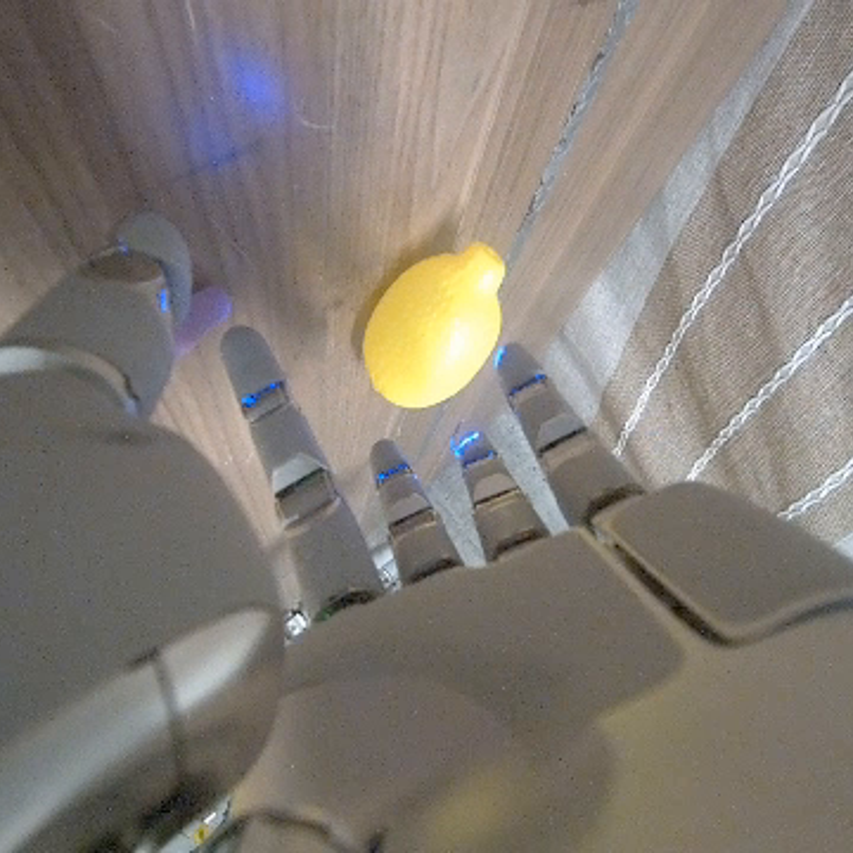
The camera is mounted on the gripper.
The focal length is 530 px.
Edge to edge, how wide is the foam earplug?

2.1 inches

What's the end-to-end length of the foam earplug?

3.2 inches

